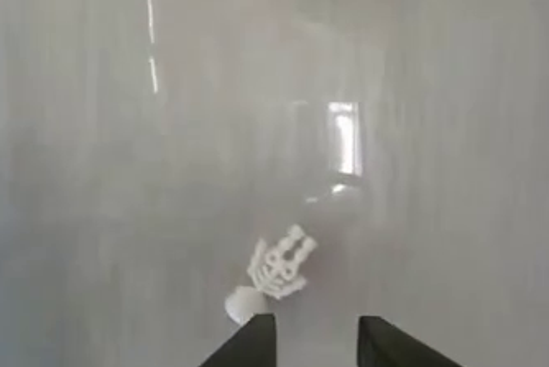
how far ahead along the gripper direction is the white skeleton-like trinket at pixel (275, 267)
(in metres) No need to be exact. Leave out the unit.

0.06

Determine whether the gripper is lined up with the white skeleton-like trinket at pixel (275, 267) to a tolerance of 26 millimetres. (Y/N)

Y

